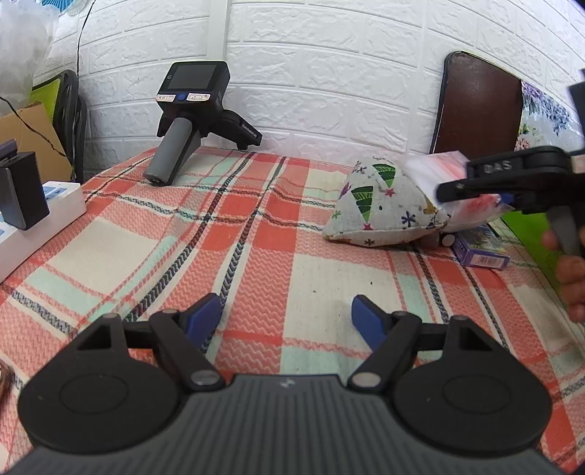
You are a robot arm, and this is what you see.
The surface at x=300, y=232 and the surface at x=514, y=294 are 20 cm apart.
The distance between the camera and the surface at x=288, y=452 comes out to 4 cm.
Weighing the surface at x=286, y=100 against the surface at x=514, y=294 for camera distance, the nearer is the surface at x=514, y=294.
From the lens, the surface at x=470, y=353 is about 6 cm away.
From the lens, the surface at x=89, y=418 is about 4 cm away.
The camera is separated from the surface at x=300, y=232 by 23 cm.
